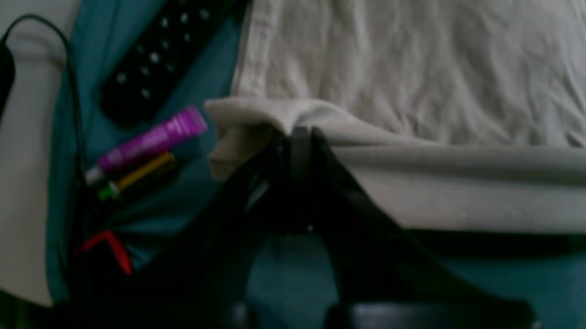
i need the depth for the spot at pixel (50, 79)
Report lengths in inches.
about 6.7in
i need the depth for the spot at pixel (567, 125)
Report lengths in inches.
about 7.4in
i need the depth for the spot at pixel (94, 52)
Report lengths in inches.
about 6.6in
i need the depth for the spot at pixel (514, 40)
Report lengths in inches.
about 7.6in
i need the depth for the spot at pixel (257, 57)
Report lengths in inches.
about 7.1in
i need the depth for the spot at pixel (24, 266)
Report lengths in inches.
about 6.2in
